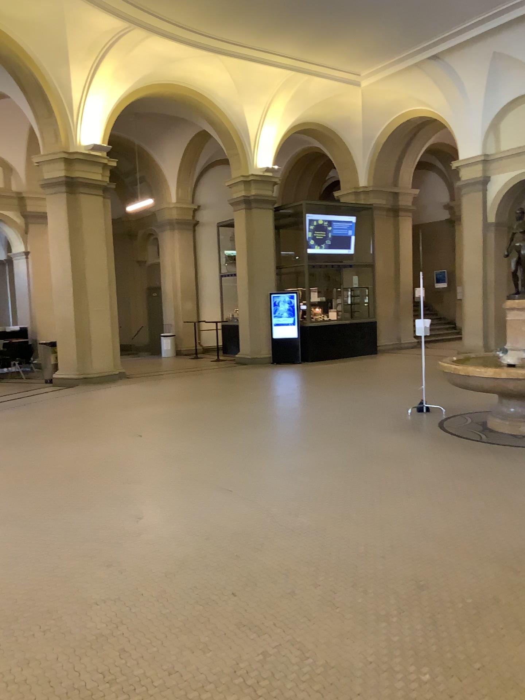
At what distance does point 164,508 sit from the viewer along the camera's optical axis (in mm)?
4473

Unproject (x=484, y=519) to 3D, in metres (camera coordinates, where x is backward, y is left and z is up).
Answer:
(-4.07, -1.56, -1.24)

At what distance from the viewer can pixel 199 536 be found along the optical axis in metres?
3.95

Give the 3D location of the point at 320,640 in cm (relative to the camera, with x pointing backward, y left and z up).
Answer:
(-273, -27, -140)

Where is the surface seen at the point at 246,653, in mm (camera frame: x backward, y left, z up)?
(-2645, 69, -1416)

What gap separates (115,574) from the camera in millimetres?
3439

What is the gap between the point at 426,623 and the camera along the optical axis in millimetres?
2830

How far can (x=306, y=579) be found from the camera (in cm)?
330

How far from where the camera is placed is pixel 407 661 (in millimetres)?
2551

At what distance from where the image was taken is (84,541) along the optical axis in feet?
12.9

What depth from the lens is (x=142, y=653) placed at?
2674mm

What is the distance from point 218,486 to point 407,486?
5.14 feet

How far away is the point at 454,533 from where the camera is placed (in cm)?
386

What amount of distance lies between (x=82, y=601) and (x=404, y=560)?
1.87 metres
